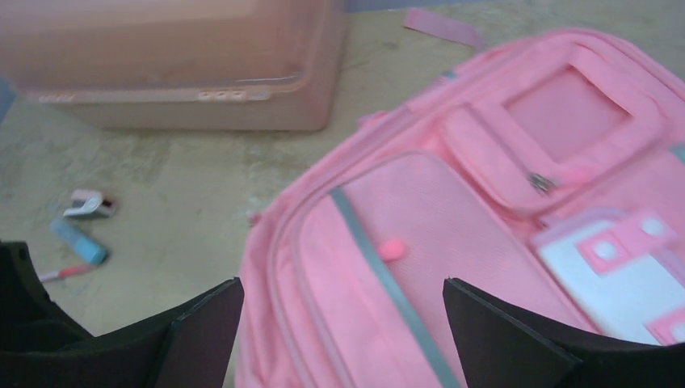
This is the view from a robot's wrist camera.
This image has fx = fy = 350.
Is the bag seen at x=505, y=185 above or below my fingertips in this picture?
above
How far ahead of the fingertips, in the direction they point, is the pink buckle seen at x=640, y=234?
~7.0 cm
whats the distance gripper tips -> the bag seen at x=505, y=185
~17.8 cm
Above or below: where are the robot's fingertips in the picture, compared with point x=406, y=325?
above
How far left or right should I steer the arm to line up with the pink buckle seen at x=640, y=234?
19.9 cm right
